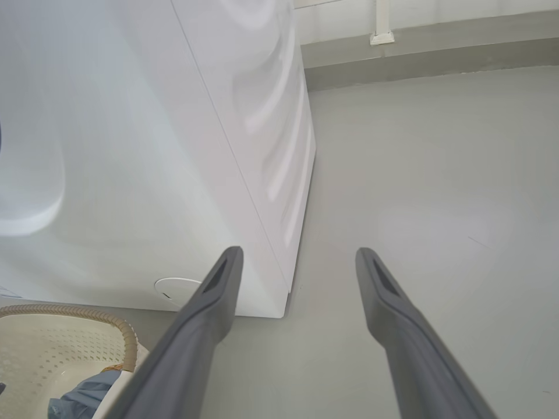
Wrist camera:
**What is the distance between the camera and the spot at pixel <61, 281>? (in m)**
about 0.429 meters

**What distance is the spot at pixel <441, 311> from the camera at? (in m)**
about 0.350 meters

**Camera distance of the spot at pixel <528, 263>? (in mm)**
about 368 millimeters

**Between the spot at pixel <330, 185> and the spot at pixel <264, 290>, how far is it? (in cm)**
about 31.8 centimeters

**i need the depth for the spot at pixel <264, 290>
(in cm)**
about 32.7 centimeters

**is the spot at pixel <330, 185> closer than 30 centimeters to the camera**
no

